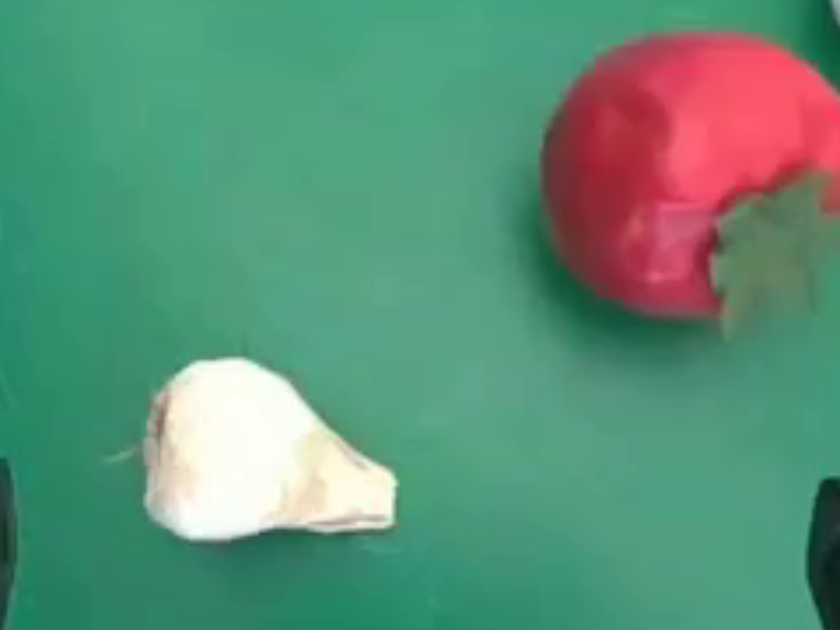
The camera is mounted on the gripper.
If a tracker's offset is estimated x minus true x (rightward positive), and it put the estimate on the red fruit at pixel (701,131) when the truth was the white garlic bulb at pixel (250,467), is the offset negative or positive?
positive
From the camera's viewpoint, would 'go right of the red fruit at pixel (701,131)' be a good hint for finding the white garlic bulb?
no
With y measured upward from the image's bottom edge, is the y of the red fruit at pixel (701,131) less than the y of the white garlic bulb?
no
